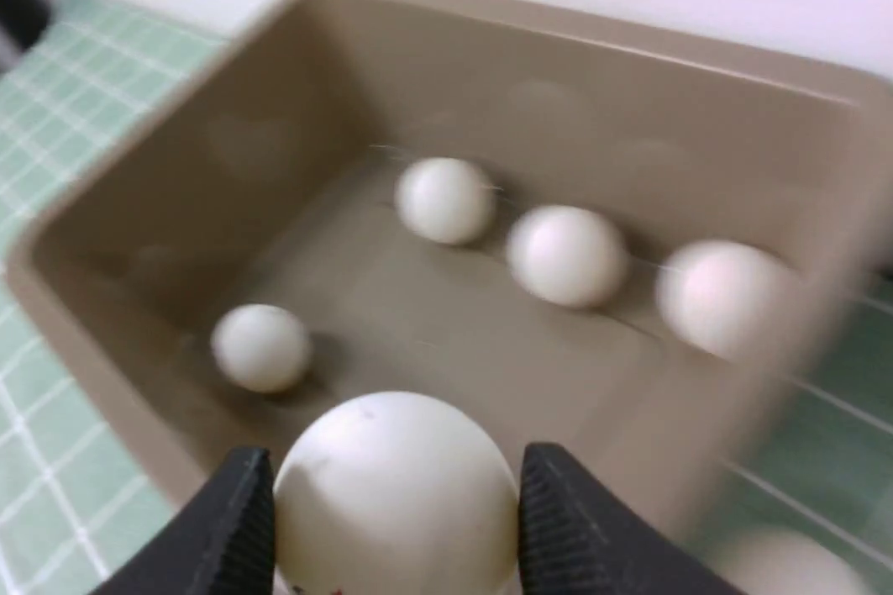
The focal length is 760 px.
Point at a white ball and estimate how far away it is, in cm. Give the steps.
Location: (260, 341)
Edge pixels: (212, 335), (309, 360)
Span in the image = sqrt((309 - 212)^2 + (360 - 335)^2) = 100 px
Real span ≈ 4.6 cm
Distance = focal length * real span / span in the image = 760 * 4.6 / 100 = 35.0 cm
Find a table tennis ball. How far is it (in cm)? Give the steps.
Location: (394, 488)
Edge pixels: (275, 493), (517, 493)
Span in the image = 517 - 275 = 242 px
Real span ≈ 3.5 cm
Distance = focal length * real span / span in the image = 760 * 3.5 / 242 = 11.0 cm
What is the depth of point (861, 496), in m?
0.228
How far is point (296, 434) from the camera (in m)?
0.325
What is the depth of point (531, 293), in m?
0.317
